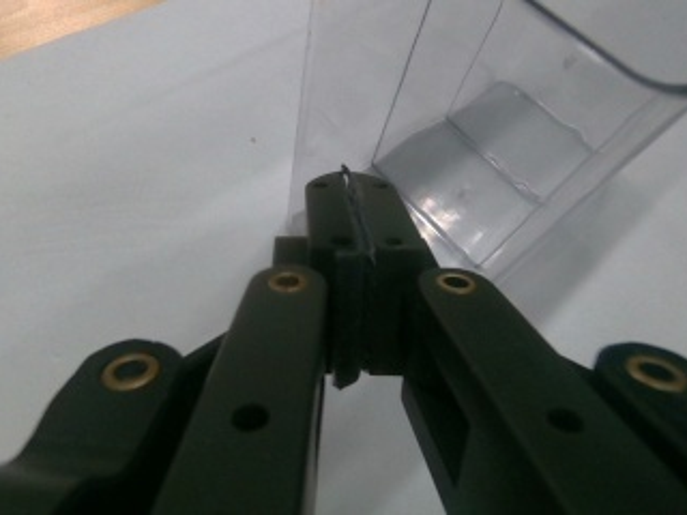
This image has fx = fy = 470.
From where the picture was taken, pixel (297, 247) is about 97mm away.
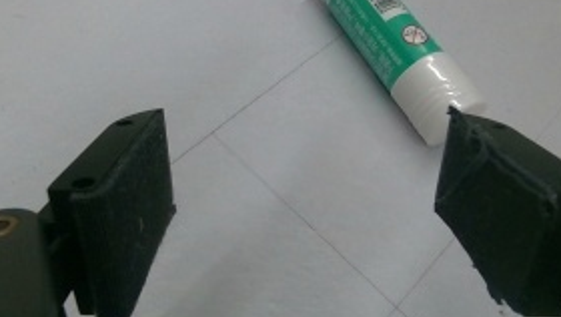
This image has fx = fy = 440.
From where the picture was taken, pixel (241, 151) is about 167mm away.
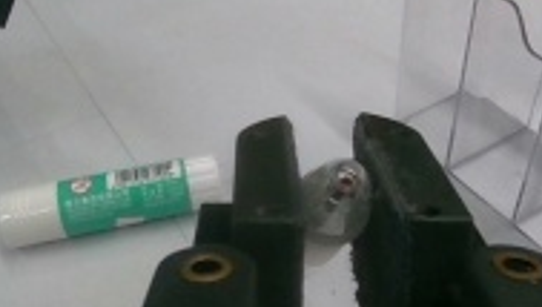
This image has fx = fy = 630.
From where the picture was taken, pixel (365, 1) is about 427mm away.
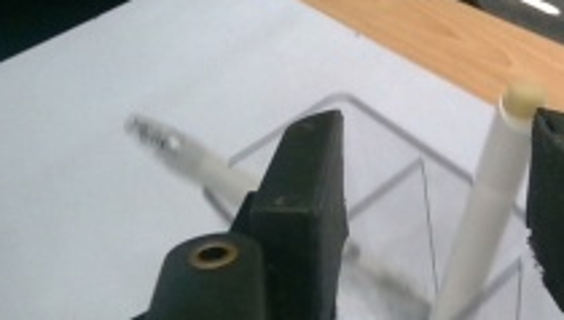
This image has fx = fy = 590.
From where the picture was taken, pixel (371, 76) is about 378mm away.
